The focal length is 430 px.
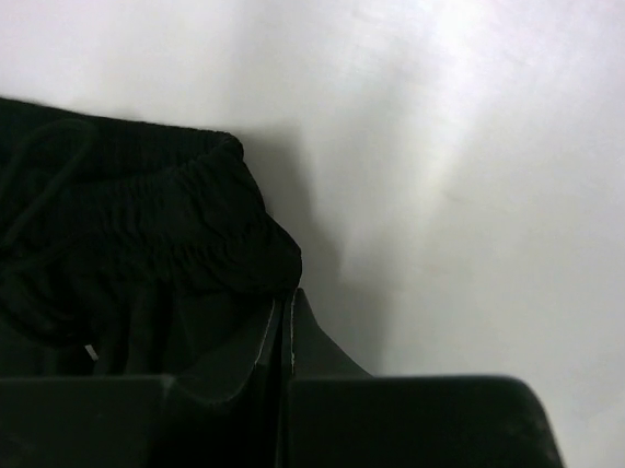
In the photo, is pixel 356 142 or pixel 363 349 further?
pixel 363 349

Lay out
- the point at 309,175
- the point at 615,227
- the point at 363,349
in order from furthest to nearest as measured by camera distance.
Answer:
the point at 363,349 > the point at 309,175 > the point at 615,227

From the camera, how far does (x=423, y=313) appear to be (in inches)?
6.10

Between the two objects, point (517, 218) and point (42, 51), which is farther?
point (42, 51)

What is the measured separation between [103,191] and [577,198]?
0.162m

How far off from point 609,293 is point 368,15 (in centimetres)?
10.7

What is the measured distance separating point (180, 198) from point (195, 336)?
0.051m

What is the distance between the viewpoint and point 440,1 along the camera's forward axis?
0.381 feet

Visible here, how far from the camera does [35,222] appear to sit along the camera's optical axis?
177 millimetres

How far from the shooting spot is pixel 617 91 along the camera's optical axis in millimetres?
109

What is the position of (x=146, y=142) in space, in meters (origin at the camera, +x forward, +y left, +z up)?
(0.167, 0.065, 0.036)

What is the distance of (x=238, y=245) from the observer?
0.148 metres

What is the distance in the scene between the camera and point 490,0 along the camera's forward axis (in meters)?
0.112

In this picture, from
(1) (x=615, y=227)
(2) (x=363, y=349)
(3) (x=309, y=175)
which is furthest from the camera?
(2) (x=363, y=349)

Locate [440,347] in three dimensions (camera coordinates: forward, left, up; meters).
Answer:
(0.158, -0.047, -0.041)

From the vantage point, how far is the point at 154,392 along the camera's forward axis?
0.106ft

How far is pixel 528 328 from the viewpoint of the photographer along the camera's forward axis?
5.59 inches

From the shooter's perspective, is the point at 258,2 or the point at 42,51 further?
the point at 42,51

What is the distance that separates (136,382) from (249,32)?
0.131 m

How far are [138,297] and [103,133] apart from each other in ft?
0.222

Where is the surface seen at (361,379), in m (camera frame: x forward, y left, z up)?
(0.033, -0.004, -0.011)

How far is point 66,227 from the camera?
6.81 inches

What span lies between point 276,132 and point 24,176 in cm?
11.5
